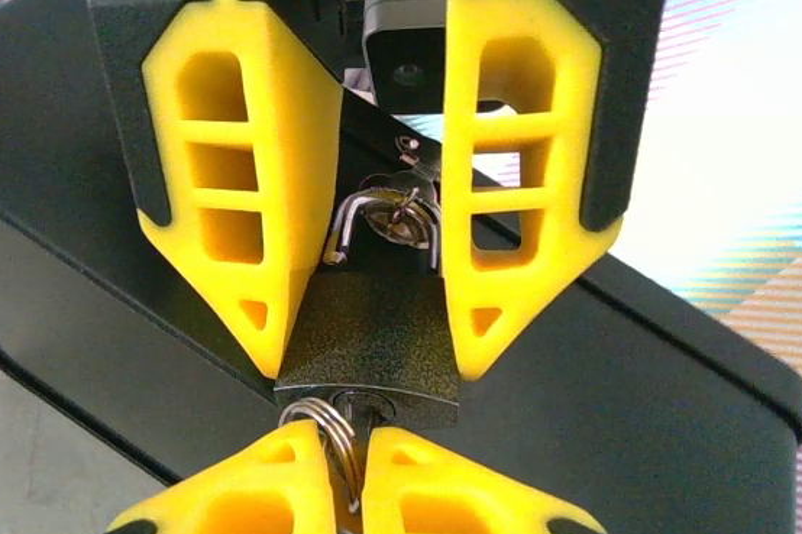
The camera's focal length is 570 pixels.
Operator: What left/right and up/down correction puts the key near [377, 416] dead ahead of the jaws?
Robot: 5 mm right, 3 mm up
Operator: which way to nudge the arm for the dark box near [73, 258], left or right
Robot: Left
Operator: From where this photo was taken, how far away is the key near [377, 416]?
Robot: Roughly 98 mm
Operator: up or down in the picture so the gripper points at the small dark-grey padlock near [369, 337]
Robot: Up
